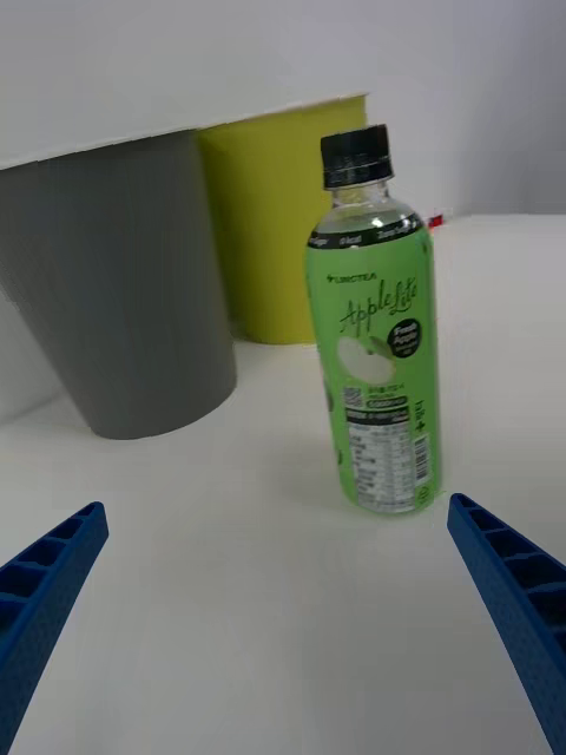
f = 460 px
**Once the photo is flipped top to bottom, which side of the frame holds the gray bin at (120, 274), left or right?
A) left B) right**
A) left

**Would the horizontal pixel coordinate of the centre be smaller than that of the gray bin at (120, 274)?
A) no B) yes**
A) no

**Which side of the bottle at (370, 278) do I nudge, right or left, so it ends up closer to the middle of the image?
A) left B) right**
B) right

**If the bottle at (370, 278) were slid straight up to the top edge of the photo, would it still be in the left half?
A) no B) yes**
A) no

